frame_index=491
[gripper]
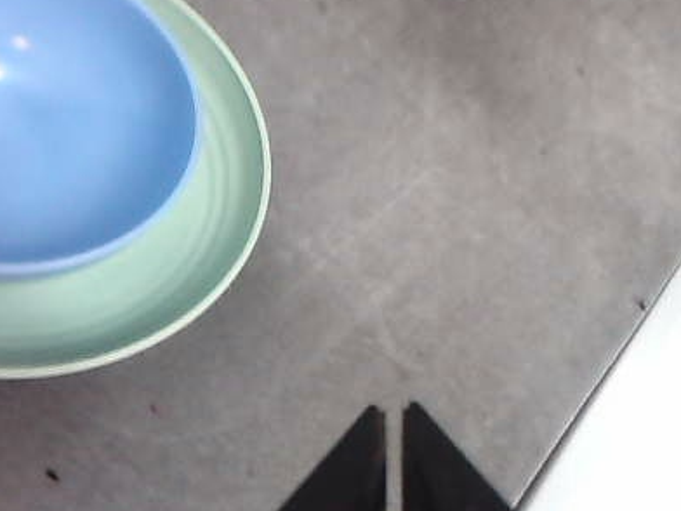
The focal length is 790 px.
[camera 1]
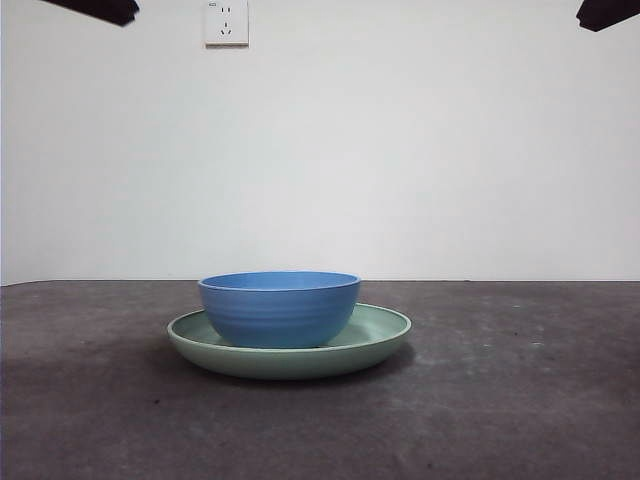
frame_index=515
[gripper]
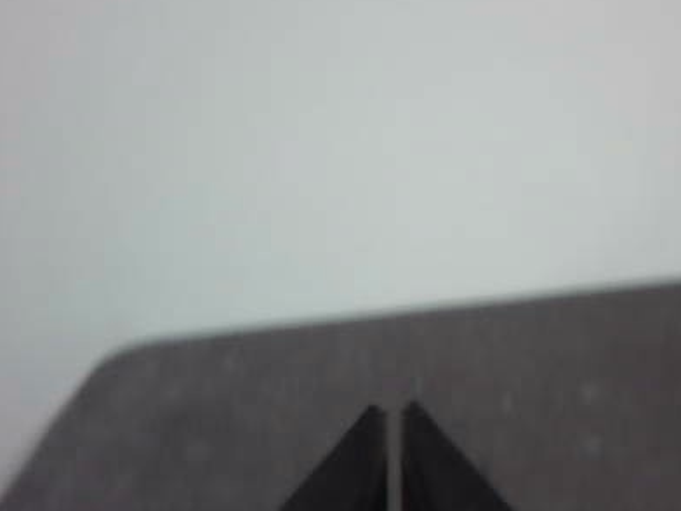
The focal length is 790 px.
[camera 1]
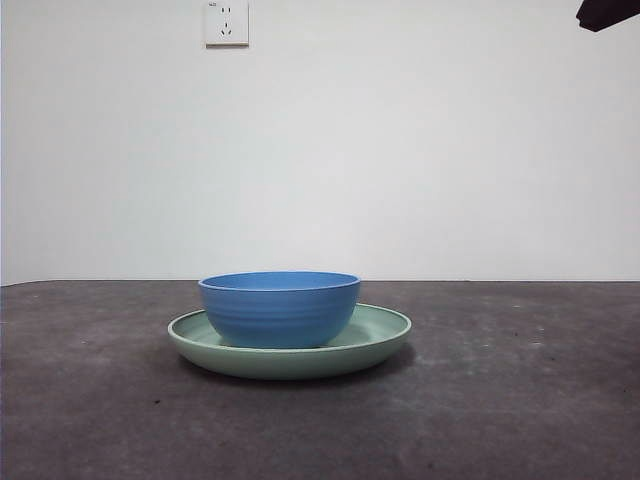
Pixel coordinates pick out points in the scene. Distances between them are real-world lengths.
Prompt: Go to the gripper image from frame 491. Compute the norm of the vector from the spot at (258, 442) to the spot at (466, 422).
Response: around 0.103 metres

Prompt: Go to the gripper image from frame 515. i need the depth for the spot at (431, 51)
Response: around 0.698 metres

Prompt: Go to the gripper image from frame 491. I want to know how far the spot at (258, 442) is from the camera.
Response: around 0.336 metres

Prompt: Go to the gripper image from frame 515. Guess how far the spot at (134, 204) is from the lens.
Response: around 0.749 metres

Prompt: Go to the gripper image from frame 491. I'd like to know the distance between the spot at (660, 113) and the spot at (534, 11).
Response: around 0.113 metres

